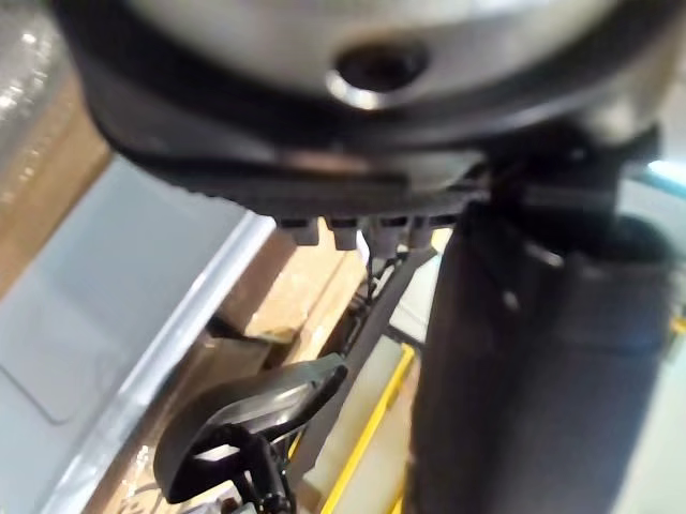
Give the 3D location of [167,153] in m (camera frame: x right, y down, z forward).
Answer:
(-0.030, -0.019, 0.051)

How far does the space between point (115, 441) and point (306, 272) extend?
27.5cm

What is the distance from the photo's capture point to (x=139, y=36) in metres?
0.040

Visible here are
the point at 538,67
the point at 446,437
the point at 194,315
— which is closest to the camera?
the point at 538,67

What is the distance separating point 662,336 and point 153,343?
41.0cm

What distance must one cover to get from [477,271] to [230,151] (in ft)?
0.145

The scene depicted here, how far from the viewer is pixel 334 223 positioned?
0.325ft

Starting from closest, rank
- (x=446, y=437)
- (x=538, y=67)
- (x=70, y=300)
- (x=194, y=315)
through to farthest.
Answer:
(x=538, y=67) < (x=446, y=437) < (x=194, y=315) < (x=70, y=300)

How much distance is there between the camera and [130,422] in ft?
1.097

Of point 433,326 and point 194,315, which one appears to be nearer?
point 433,326

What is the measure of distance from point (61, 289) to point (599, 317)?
57.4cm

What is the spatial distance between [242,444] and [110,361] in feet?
0.592

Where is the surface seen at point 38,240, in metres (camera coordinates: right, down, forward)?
(-0.474, -0.051, 0.471)

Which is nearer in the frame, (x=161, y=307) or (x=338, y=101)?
(x=338, y=101)

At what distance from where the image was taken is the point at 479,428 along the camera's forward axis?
56 millimetres

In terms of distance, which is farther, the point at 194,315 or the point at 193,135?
the point at 194,315

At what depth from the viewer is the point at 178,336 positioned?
0.339 m

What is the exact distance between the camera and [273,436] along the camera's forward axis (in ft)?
1.463

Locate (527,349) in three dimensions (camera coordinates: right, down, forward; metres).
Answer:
(0.026, 0.011, 0.049)

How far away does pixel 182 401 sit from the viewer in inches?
14.91

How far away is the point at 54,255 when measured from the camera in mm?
448

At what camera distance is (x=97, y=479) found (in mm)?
333

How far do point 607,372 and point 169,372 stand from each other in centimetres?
38.5
